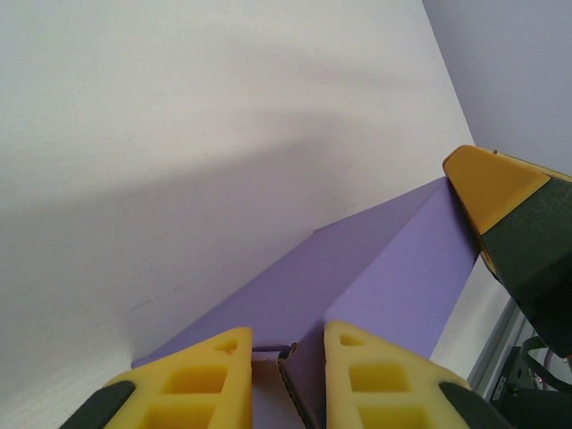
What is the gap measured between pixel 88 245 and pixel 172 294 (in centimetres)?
4.2

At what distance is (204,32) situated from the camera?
20.9cm

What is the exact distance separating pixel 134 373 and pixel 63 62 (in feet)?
0.474

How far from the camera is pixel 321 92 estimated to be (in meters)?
0.276

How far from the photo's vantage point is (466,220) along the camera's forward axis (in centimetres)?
17.5

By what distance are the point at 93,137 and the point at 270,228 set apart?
0.339 feet

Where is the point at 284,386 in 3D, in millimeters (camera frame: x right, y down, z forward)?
(0, 38, 78)

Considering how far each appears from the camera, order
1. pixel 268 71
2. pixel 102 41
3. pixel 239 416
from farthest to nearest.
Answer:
pixel 268 71, pixel 102 41, pixel 239 416

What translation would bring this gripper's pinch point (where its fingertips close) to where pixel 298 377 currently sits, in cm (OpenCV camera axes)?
(0.1, 0.1, -1.6)

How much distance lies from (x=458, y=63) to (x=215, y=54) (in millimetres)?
516

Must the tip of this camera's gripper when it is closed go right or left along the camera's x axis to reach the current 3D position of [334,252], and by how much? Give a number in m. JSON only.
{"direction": "right", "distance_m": 0.020}

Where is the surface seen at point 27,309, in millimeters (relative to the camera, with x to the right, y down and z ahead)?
(-92, 34, 124)

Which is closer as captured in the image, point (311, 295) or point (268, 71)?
point (311, 295)

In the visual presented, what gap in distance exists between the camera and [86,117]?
15.2cm

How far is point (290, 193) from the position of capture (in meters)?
0.226

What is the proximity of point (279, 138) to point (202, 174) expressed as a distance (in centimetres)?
6.8

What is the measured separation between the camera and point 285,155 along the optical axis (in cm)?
23.2

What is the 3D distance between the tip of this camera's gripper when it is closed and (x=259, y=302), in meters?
0.042

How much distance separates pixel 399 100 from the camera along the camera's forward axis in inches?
14.43

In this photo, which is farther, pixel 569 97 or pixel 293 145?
pixel 569 97

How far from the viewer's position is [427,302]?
125 millimetres

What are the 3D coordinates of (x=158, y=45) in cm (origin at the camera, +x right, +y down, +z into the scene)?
(-6.6, -9.0, 18.5)

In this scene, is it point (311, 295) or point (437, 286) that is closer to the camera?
point (311, 295)

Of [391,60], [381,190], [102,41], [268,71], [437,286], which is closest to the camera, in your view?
[437,286]

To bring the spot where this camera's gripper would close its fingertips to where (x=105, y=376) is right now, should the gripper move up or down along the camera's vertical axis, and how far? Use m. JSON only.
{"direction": "down", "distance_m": 0.029}

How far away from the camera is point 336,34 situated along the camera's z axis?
311 mm

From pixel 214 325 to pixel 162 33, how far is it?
0.156 metres
